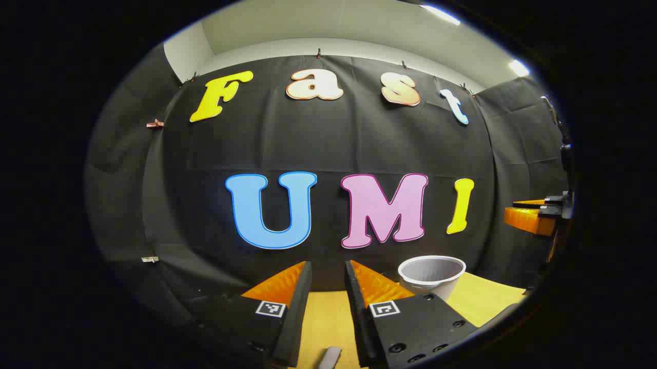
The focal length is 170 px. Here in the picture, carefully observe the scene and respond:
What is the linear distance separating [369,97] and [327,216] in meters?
0.59

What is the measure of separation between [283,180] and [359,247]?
38.6 cm

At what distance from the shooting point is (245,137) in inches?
21.32

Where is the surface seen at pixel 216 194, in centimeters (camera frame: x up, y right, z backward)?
(-2.9, -42.6, -52.4)

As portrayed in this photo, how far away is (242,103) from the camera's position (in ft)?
1.81

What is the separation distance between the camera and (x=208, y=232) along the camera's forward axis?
1.737 ft

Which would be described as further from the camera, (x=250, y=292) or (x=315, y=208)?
(x=315, y=208)

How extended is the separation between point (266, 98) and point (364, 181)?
56.1 centimetres

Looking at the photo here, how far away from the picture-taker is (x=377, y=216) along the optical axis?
56.3 cm

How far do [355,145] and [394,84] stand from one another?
0.47m

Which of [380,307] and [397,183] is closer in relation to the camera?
[380,307]

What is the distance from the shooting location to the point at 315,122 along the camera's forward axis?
1.864ft

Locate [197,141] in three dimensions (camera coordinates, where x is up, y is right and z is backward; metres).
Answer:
(0.229, -0.569, -0.522)

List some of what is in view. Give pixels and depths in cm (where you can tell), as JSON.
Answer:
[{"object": "garbage bin", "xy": [432, 274], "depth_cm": 44.4}, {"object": "desk", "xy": [482, 297]}]

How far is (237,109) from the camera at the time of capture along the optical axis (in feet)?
1.80

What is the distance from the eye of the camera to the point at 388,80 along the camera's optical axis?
0.61 metres

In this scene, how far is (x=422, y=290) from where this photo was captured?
31.6 centimetres
